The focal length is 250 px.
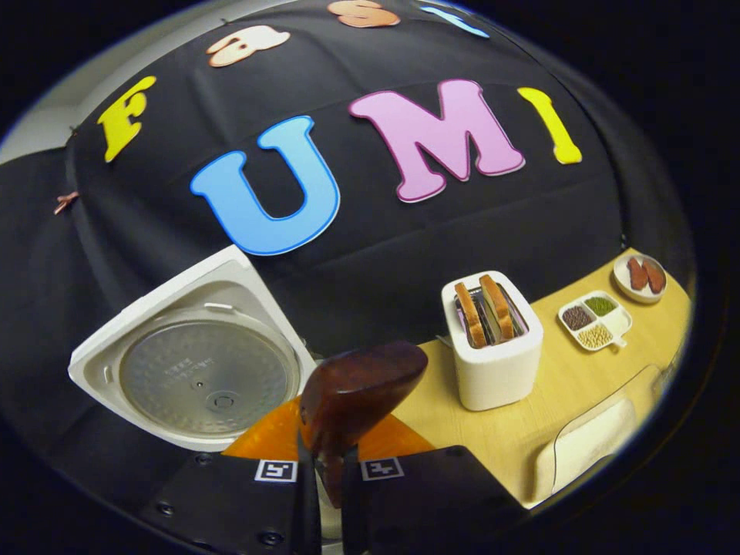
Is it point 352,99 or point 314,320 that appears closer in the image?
point 352,99

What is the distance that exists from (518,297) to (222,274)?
0.40m

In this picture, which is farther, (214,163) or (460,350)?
(214,163)

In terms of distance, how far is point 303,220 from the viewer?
1.582 feet

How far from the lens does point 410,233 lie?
0.52 m

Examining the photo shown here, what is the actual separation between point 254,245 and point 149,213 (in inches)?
14.95

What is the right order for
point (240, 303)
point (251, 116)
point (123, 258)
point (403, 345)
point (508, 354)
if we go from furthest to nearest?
point (123, 258), point (251, 116), point (508, 354), point (240, 303), point (403, 345)

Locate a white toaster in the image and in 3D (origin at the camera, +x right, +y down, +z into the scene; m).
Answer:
(494, 348), at (0.166, 0.099, 0.279)

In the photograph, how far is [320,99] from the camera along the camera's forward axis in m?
0.39

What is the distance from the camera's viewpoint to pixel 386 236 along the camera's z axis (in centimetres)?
52.3

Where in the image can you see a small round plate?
[640, 275]

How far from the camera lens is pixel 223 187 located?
1.440ft

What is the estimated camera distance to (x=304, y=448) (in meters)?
0.07

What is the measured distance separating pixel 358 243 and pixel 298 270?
0.15 meters

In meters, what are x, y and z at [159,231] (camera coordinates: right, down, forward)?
(-0.567, -0.154, 0.485)

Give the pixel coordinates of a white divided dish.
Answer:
[594,319]

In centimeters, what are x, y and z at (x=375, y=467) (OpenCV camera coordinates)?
(0.7, 7.5, 6.2)

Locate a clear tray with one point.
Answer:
[590,447]

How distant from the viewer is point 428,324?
620mm

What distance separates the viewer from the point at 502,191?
49.6cm

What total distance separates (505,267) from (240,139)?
714 millimetres
